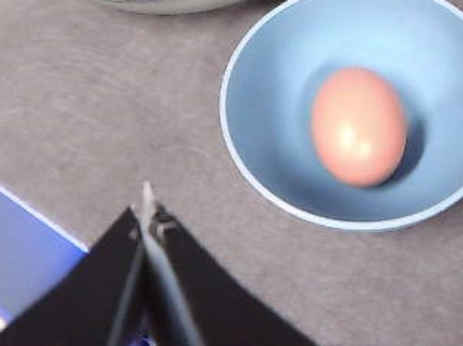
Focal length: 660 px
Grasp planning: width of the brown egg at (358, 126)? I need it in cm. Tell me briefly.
Something like 4.4 cm.

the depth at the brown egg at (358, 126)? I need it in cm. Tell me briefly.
Around 30.2 cm.

